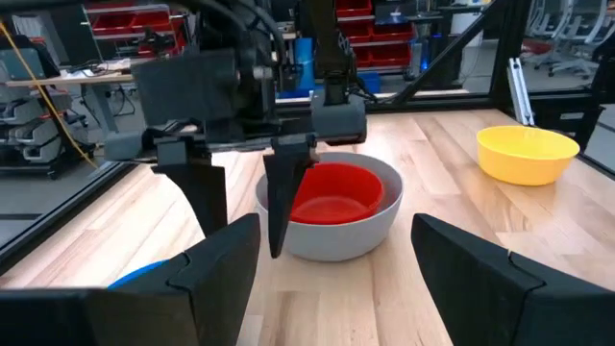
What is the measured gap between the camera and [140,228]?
393 millimetres

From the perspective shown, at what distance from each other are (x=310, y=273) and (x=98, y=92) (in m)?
2.700

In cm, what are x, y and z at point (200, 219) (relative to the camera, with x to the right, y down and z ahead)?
(-8.0, 3.2, 22.6)

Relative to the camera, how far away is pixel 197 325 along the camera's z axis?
0.060 metres

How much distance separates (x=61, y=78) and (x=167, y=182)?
2.160 m

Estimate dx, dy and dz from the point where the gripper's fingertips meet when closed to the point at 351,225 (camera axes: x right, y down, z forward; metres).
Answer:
(0.026, 0.025, 0.167)

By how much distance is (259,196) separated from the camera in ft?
1.126

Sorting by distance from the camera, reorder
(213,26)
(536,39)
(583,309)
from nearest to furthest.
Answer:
(583,309) → (213,26) → (536,39)

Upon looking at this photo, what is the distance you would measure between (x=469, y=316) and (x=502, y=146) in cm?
48.7

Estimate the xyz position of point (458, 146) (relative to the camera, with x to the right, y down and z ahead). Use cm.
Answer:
(26.5, -5.2, 55.1)

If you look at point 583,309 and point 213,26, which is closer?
point 583,309

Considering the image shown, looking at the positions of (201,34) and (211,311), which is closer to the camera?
(211,311)

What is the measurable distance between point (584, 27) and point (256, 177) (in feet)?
15.235

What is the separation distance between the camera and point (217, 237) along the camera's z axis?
3.28 inches

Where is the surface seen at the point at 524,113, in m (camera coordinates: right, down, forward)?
(0.436, -0.126, 0.628)

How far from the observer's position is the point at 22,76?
2047 millimetres

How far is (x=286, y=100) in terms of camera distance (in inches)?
32.04

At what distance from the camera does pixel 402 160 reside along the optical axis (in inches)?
20.26

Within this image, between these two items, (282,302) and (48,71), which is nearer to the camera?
(282,302)

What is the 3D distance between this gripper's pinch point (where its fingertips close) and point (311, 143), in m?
0.106

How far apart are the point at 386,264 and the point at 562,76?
14.514 feet

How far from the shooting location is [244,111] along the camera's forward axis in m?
0.203

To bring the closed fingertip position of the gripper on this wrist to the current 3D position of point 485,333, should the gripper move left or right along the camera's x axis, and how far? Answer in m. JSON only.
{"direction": "right", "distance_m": 0.030}

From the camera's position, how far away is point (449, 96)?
75.8cm

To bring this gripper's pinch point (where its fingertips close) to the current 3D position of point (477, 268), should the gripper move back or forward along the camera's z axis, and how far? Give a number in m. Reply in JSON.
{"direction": "back", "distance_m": 0.037}

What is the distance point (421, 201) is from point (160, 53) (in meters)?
2.388

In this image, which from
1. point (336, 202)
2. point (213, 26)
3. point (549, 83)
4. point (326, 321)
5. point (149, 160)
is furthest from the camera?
point (549, 83)
